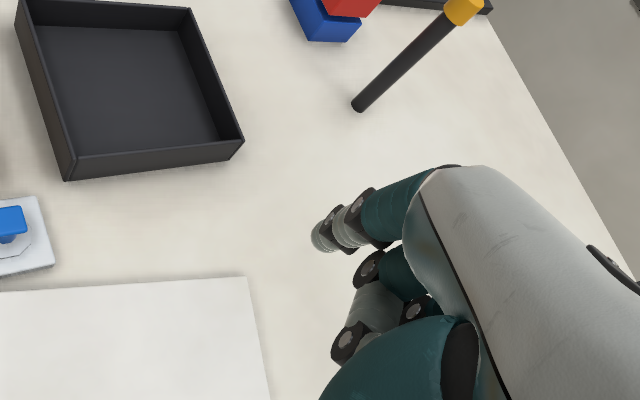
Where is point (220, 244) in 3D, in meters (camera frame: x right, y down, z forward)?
(-0.069, 0.031, 0.379)

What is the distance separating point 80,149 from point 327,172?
0.648 feet

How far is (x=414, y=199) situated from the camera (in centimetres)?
13.8

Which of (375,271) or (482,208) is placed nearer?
(482,208)

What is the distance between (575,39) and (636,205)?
678mm

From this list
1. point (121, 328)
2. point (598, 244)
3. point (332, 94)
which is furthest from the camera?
point (598, 244)

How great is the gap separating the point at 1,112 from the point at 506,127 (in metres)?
0.535

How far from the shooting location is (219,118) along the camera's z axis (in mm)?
410

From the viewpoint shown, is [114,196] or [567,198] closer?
[114,196]

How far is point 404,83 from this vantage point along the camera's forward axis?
58.6 centimetres

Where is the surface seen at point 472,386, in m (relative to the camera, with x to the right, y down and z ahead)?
(0.025, 0.031, 0.090)

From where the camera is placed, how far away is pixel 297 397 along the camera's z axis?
36.1 cm

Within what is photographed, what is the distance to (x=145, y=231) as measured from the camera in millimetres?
354

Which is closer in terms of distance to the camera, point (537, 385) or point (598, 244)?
point (537, 385)

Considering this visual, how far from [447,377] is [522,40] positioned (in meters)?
2.448

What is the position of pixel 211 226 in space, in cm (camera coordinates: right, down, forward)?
(-7.6, 1.8, 38.2)

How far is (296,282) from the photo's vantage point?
400 mm

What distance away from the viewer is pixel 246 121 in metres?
0.441

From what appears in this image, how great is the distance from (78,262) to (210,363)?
0.099 m

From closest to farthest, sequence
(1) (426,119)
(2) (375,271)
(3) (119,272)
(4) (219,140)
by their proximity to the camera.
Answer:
(2) (375,271) → (3) (119,272) → (4) (219,140) → (1) (426,119)

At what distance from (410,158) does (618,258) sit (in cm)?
33.0

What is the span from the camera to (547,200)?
0.642m

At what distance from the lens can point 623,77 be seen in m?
2.022
